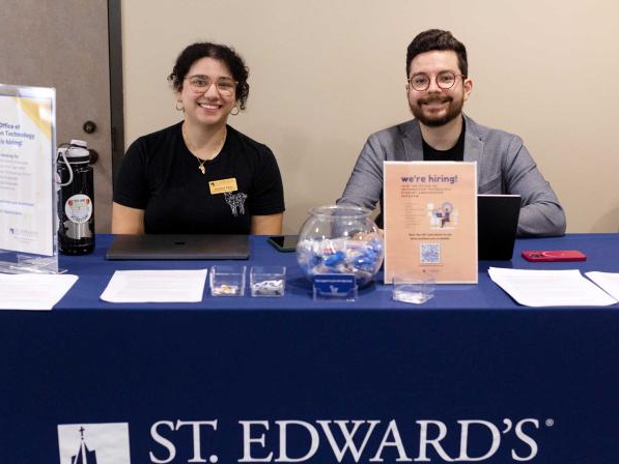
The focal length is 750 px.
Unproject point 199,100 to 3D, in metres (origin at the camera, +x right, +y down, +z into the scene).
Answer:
(-0.34, -0.40, 2.31)

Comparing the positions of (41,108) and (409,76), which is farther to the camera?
(409,76)

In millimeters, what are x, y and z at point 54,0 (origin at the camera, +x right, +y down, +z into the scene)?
(-988, -898, 2908)

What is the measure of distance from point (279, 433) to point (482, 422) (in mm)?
409

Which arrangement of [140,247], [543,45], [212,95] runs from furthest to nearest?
1. [543,45]
2. [212,95]
3. [140,247]

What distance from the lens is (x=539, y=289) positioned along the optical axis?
1.55 m

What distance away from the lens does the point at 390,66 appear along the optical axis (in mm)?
2947

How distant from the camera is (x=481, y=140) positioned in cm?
239

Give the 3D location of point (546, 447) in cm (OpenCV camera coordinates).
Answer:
(48, 44, 153)

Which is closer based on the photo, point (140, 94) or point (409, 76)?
point (409, 76)

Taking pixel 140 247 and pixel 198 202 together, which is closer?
pixel 140 247

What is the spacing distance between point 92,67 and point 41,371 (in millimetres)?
1784

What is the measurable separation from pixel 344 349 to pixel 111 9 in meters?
1.98

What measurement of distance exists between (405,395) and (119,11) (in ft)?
6.72

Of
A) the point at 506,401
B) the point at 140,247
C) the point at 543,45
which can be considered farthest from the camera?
the point at 543,45

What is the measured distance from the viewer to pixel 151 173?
7.63ft

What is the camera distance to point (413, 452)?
4.99 feet

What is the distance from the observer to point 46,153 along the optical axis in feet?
5.20

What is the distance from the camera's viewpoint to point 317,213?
5.28 ft

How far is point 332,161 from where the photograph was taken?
306cm

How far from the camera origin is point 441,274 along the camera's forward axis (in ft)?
5.25

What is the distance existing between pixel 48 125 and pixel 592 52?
2.24m

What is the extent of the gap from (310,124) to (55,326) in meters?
1.75
